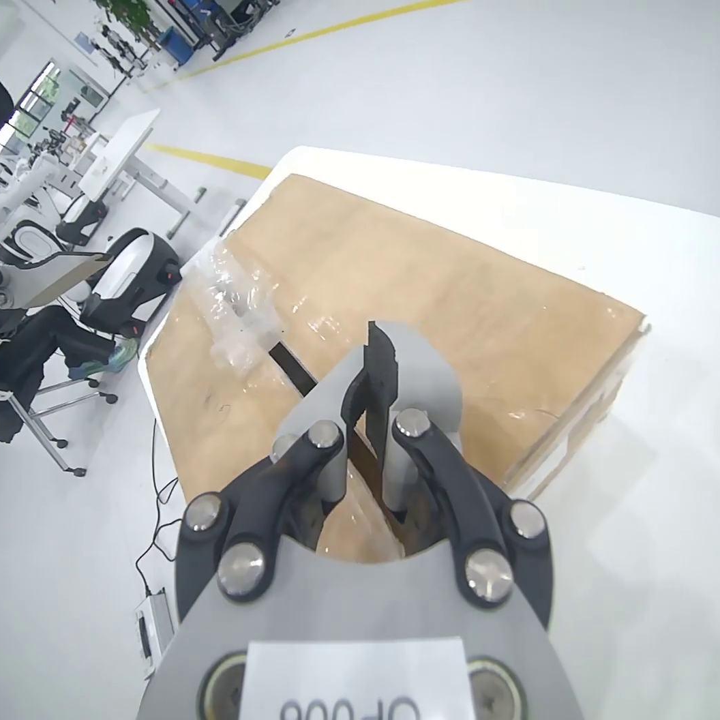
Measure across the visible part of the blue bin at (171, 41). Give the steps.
Real span ≈ 49.4 cm
Opposite edges: (163, 32), (189, 59)
Span in pixels = √((189 - 163)² + (59 - 32)²) = 37 px
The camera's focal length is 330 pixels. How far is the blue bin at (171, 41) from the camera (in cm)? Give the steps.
Distance from the camera = focal length · real span / span in pixels = 330 · 49.4 / 37 = 440.6 cm
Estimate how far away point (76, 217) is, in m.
3.333
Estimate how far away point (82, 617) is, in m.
1.337
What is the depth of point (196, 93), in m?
3.712
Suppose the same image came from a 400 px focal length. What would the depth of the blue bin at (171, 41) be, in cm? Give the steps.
Distance from the camera = focal length · real span / span in pixels = 400 · 49.4 / 37 = 534.1 cm
